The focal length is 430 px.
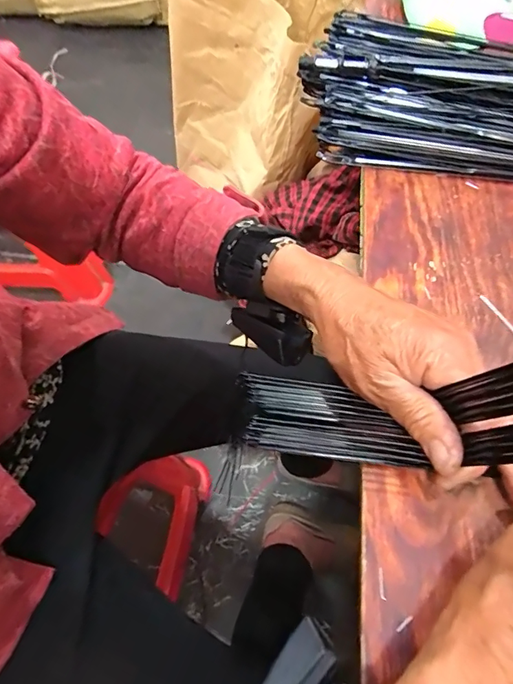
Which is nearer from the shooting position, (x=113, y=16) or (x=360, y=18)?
(x=360, y=18)

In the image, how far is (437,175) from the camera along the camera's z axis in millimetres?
368

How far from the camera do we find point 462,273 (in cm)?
31.6

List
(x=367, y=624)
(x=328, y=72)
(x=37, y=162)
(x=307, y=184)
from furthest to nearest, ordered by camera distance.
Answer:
(x=307, y=184) > (x=328, y=72) > (x=37, y=162) > (x=367, y=624)

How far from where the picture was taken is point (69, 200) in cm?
31.0

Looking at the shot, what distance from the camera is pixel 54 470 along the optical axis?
488 mm

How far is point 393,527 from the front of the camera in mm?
239

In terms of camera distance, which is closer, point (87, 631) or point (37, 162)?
point (37, 162)

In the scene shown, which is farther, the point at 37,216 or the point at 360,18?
the point at 360,18

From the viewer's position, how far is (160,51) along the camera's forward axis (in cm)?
221.1

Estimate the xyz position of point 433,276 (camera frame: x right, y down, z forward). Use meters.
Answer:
(0.139, -0.051, 0.318)

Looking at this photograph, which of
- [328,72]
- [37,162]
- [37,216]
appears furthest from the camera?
[328,72]

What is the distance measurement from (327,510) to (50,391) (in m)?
0.718

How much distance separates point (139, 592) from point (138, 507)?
562 mm

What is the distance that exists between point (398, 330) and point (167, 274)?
0.664ft

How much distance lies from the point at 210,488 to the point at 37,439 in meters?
0.601

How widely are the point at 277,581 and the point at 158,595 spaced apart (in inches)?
9.72

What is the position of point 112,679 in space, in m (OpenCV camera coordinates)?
(-0.118, 0.286, 0.409)

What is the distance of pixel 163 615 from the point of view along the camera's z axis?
472 millimetres

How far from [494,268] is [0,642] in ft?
1.632

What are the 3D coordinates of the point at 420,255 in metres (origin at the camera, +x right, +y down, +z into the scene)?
(0.131, -0.069, 0.326)

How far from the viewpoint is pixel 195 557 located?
931mm

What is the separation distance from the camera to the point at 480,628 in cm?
17.7
